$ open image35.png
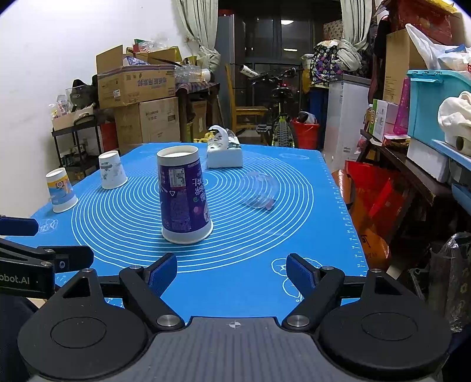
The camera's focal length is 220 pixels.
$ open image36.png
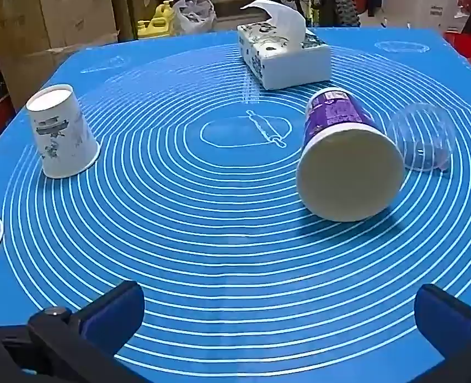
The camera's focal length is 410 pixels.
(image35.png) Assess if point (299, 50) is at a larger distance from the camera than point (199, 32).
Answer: Yes.
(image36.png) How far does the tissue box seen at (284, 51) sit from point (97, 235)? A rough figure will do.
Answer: roughly 30 cm
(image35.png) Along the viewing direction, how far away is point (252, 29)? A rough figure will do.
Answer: 247 cm, roughly.
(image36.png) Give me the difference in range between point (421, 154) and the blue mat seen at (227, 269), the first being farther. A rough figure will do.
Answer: Depth difference is 8 cm.
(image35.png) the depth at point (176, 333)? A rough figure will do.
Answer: Looks like 5 cm.
